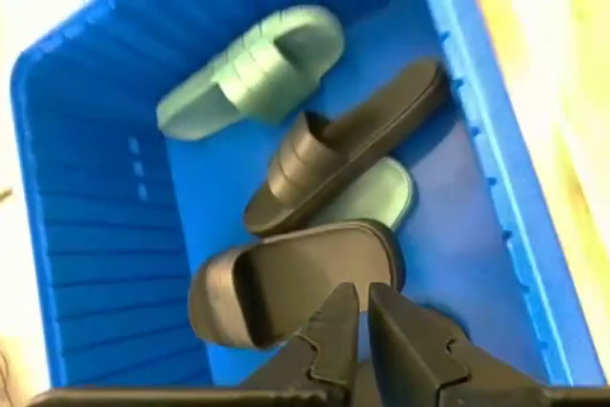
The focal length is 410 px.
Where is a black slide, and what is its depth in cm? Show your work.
Pixel: (331, 150)
Opposite edges: (244, 219), (431, 60)
Apparent span = sqrt((431 - 244)^2 + (219 - 60)^2) = 245 px
Actual span ≈ 25.4 cm
Distance = focal length * actual span / apparent span = 410 * 25.4 / 245 = 42.5 cm
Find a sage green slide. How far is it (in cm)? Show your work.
Pixel: (254, 83)
Opposite edges: (228, 49), (283, 117)
Apparent span = sqrt((283 - 228)^2 + (117 - 49)^2) = 87 px
Actual span ≈ 9.4 cm
Distance = focal length * actual span / apparent span = 410 * 9.4 / 87 = 44.3 cm
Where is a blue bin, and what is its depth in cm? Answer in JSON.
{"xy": [139, 196], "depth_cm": 51.2}
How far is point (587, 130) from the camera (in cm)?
38.6
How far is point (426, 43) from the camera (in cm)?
43.8
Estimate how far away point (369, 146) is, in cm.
40.0
